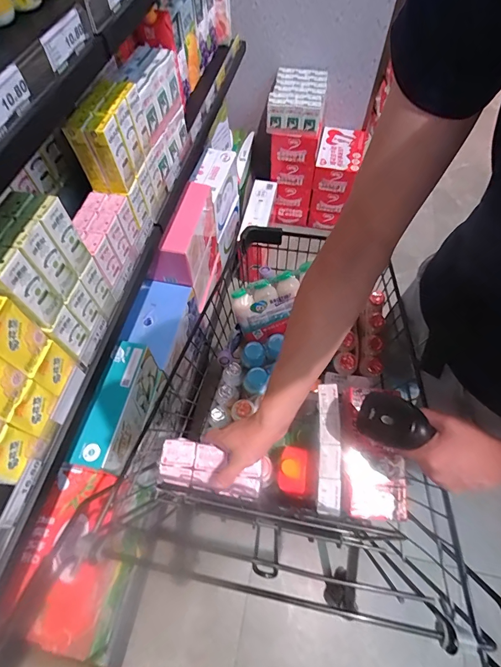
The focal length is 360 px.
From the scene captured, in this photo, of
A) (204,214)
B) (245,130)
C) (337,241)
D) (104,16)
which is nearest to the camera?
(337,241)

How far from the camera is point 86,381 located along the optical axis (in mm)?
643

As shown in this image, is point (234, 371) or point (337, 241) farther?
point (234, 371)

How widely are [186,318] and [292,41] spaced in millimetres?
1168

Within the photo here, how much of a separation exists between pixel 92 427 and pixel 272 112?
1238 mm

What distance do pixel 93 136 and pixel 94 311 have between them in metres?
0.290

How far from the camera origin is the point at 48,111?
1.400 feet

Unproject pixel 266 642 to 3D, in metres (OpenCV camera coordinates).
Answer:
(0.046, 0.880, 1.016)

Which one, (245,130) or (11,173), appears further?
(245,130)

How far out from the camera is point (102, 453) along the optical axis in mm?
689

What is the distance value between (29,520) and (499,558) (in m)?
1.292

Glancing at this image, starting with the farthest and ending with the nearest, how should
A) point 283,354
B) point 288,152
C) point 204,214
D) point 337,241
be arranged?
point 288,152 > point 204,214 > point 283,354 > point 337,241

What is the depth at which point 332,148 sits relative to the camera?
1521mm

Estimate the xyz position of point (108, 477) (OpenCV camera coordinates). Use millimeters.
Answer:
(-301, 306, 759)

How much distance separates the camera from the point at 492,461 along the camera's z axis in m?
0.399

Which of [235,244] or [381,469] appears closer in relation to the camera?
[381,469]

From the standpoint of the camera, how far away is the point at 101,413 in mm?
728

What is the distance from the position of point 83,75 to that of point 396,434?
1.996 ft

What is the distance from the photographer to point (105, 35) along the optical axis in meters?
0.510

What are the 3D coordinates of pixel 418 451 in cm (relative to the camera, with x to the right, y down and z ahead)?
(20.0, 14.1, 42.5)

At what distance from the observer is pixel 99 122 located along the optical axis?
58.7cm

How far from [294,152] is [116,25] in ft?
3.346

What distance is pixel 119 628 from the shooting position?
92.3cm
